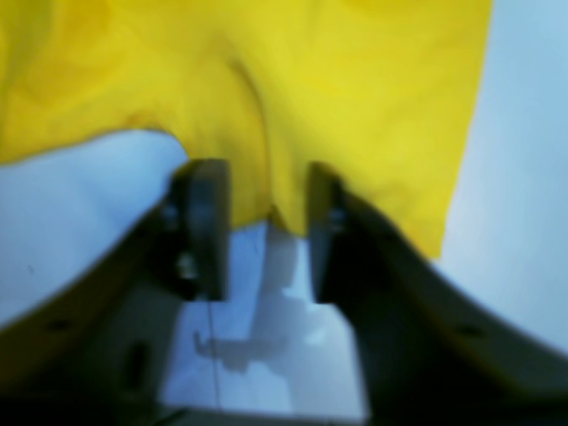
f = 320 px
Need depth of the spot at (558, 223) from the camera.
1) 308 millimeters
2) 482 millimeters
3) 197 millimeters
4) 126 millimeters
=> 3
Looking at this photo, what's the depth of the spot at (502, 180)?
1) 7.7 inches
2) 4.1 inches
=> 1
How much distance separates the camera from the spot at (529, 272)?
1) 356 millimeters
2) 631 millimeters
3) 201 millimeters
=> 3
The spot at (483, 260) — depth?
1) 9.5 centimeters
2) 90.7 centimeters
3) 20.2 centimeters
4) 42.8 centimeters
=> 3
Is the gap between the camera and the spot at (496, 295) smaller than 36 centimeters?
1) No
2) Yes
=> 2
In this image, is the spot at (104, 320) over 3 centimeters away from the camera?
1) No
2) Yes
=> 2
